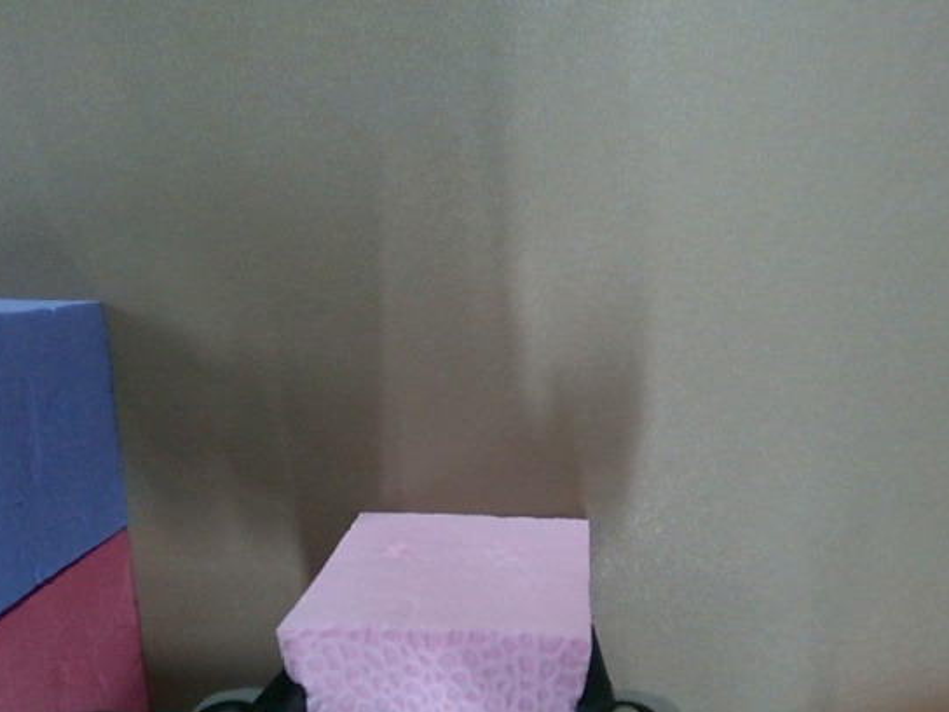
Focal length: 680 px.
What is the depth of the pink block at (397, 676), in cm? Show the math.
Actual span ≈ 5.5 cm
Edges: (292, 676), (585, 676)
Span in the image = 585 − 292 = 293 px
Depth = focal length × actual span / span in the image = 680 × 5.5 / 293 = 12.8 cm
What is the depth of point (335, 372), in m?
0.169
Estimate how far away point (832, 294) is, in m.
0.163
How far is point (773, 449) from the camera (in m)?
0.172
